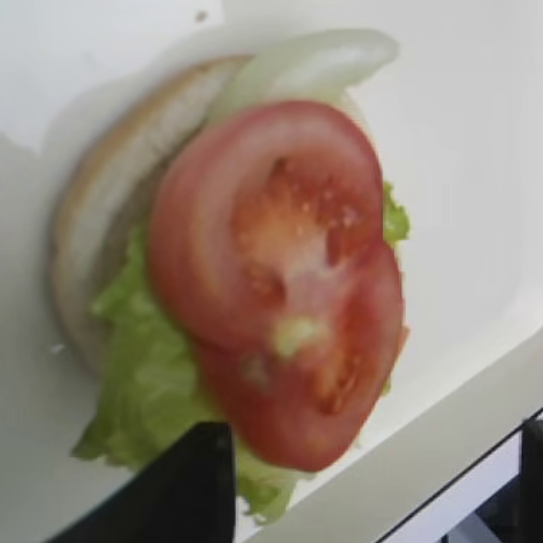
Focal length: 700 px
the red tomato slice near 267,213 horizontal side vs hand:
left
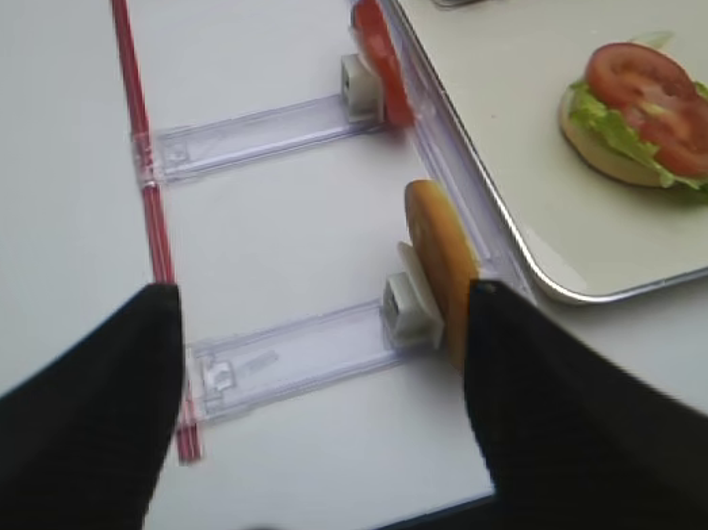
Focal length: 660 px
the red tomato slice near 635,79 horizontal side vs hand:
right
